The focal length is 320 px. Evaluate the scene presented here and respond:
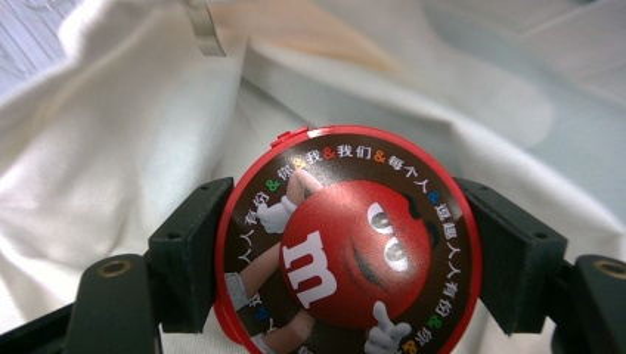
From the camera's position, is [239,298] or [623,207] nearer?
[239,298]

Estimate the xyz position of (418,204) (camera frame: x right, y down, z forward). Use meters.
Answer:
(0.023, 0.006, 0.071)

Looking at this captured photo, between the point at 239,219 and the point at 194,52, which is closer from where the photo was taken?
the point at 239,219

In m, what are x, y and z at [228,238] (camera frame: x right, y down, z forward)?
(-0.018, 0.013, 0.070)

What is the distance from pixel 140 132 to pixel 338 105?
0.094 meters

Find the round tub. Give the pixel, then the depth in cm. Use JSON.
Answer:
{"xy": [347, 244], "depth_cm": 7.0}

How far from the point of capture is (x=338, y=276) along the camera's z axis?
2.68 inches

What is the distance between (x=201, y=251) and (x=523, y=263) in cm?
6.3

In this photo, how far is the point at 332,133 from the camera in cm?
7.2

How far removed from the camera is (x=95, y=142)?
13.0cm

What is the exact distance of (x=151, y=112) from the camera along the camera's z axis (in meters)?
0.138

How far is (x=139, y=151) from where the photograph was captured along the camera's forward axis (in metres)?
0.138

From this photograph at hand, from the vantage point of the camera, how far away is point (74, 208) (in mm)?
130

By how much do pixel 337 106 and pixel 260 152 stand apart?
0.162 feet

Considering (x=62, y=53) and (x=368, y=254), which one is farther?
(x=62, y=53)

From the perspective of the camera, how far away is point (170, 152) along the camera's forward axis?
0.140 meters

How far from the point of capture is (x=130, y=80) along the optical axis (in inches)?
5.17
